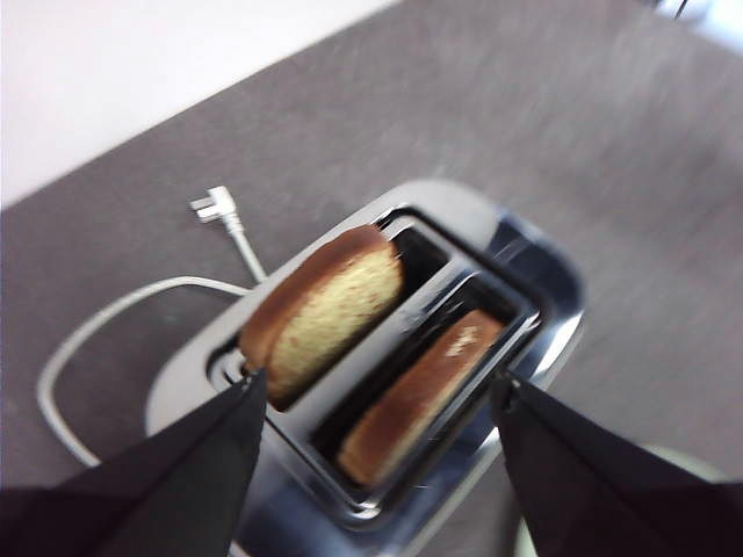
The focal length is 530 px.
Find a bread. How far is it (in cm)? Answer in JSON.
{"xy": [392, 424], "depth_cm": 25.3}
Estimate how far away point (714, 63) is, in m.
0.77
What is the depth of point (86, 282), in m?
0.52
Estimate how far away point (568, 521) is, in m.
0.09
